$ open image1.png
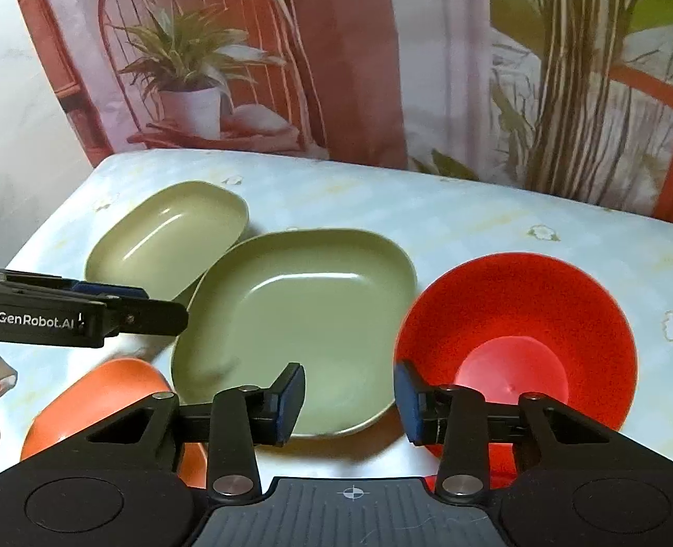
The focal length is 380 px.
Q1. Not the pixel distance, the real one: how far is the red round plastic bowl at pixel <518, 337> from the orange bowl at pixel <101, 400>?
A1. roughly 10.6 inches

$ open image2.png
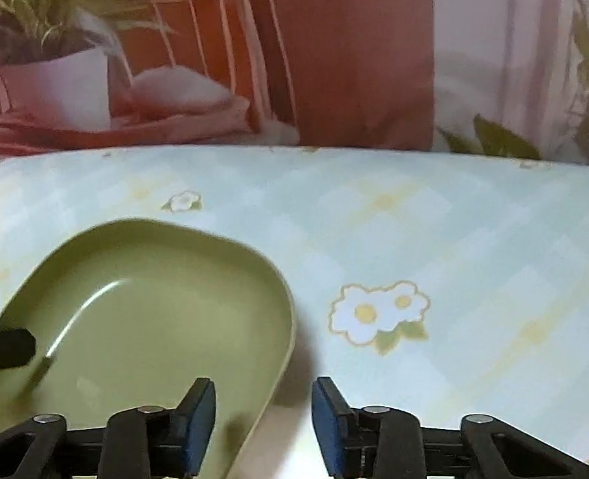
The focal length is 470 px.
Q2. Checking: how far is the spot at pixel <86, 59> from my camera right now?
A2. I'd estimate 14.2 inches.

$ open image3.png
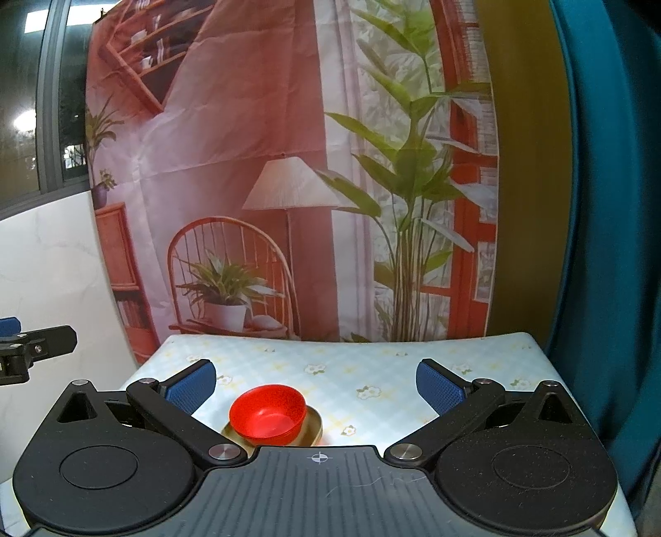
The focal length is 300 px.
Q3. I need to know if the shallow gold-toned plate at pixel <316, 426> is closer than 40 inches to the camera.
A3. Yes

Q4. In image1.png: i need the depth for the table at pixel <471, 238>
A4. Looks like 11.4 inches.

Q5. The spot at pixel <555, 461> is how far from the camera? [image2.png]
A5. The depth is 2.6 inches.

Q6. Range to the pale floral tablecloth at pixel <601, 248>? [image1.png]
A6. Approximately 10.2 inches.

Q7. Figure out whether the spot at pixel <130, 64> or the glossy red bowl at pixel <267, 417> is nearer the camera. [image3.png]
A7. The nearer one is the glossy red bowl at pixel <267, 417>.

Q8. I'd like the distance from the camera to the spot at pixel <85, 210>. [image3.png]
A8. Approximately 37.6 inches.

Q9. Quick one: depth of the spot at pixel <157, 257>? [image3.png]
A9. The camera is 34.7 inches from the spot at pixel <157, 257>.

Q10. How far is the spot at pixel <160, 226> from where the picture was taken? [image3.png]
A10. Roughly 32.9 inches.

